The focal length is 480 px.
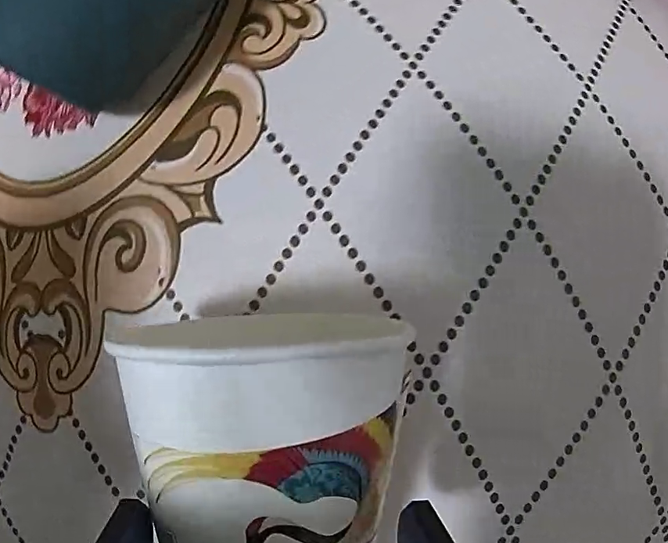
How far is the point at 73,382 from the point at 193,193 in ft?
0.238

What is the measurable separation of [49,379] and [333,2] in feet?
0.525

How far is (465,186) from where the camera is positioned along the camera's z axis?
135 millimetres

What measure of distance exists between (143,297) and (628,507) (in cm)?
16.9

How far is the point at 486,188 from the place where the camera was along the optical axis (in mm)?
135

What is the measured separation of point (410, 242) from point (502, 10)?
0.303ft

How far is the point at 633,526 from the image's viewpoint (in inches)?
4.67

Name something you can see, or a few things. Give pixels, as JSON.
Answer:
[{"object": "white paper cup", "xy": [268, 479]}]

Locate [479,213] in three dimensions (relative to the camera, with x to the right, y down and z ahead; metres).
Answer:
(0.042, -0.018, 0.134)

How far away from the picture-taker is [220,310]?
0.136 metres

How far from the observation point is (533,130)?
0.136 m

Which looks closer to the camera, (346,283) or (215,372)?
(215,372)

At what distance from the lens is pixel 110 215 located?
0.468ft

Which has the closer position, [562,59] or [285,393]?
[285,393]

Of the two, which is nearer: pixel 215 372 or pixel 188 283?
pixel 215 372

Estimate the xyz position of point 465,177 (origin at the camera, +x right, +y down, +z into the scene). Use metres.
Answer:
(0.038, -0.029, 0.135)

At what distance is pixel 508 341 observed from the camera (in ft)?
0.422

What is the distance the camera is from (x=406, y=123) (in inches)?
5.46
